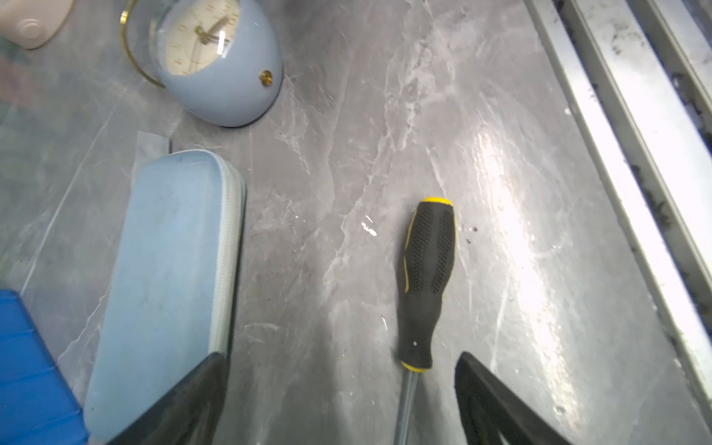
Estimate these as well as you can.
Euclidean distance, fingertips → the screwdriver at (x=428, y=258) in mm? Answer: 61 millimeters
